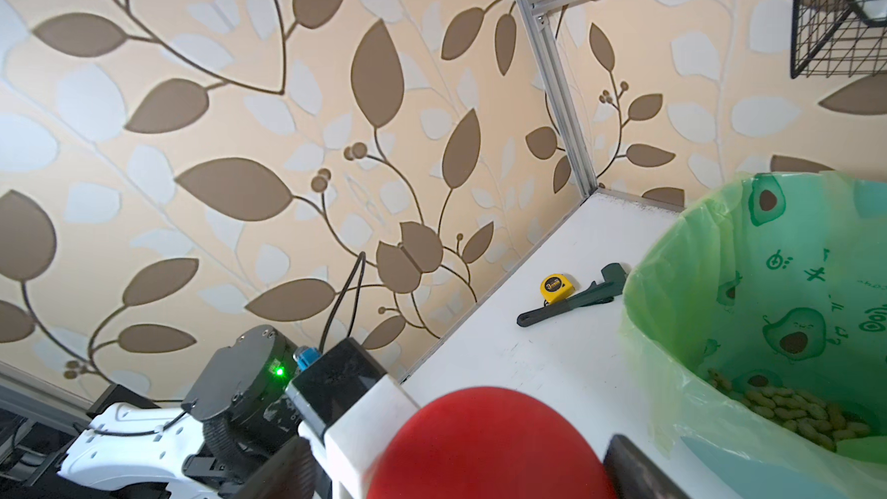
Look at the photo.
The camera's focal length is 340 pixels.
Q1. What depth does the camera see the red lid at? I need it in cm. Roughly is fine. Write numbers in words.
A1. Eight centimetres.

